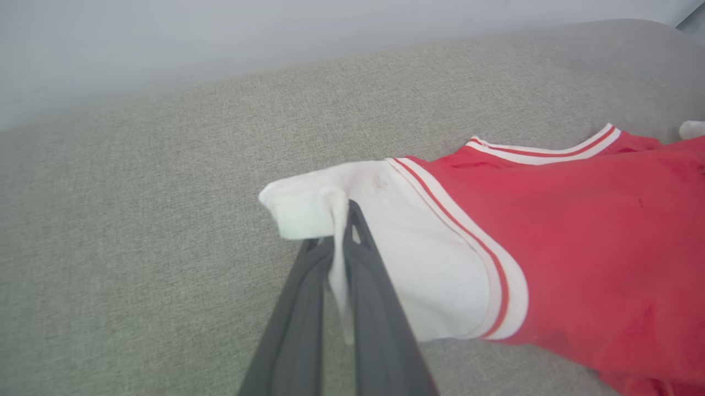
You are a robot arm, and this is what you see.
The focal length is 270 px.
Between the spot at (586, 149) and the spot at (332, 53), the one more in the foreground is the spot at (586, 149).
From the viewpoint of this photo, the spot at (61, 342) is 145 mm away.
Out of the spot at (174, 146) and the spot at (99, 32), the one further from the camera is the spot at (99, 32).
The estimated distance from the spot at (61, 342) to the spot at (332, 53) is 462 mm.
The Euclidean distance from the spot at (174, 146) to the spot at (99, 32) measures 250 mm.
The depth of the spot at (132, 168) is 206 mm.
